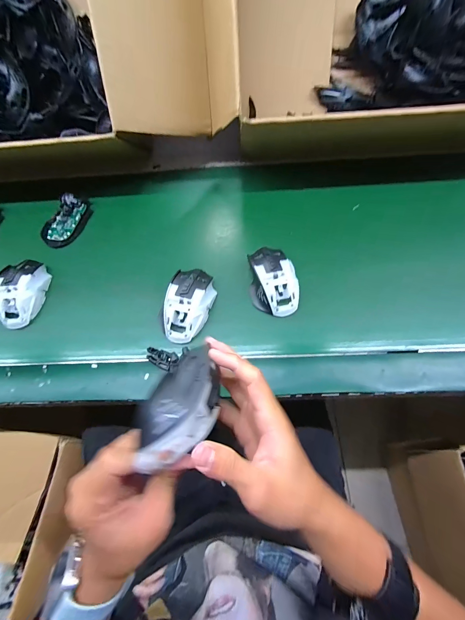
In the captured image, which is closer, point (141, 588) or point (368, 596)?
point (368, 596)

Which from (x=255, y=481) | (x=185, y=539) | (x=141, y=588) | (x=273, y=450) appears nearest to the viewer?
(x=255, y=481)

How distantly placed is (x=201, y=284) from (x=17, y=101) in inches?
19.28

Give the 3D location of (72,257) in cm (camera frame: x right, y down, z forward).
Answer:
(-28.6, -9.5, 47.4)

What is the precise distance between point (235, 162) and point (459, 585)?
100.2 centimetres

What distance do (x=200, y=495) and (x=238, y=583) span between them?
141 millimetres

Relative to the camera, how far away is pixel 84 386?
36.1cm

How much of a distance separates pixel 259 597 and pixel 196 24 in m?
0.77

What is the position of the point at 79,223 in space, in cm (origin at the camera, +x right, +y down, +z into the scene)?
(-28.2, -15.9, 48.8)

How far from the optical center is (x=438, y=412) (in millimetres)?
859

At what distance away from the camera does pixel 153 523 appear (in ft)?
0.72

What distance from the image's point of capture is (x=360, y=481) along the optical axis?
911 mm

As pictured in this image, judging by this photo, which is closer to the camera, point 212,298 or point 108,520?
point 108,520

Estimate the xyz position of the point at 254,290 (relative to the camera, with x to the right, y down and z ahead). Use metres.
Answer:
(0.034, -0.030, 0.404)

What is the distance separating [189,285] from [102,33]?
1.177 feet

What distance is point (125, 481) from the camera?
219 mm

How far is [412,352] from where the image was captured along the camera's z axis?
1.194ft

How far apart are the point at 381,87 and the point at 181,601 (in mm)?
822

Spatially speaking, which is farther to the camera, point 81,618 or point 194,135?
point 194,135

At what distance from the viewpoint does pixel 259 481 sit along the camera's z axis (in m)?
0.20

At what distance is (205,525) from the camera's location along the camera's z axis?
0.39 m

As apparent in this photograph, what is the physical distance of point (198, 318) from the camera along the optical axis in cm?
37.7

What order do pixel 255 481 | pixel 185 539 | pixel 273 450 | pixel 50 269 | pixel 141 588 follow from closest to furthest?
pixel 255 481
pixel 273 450
pixel 141 588
pixel 185 539
pixel 50 269
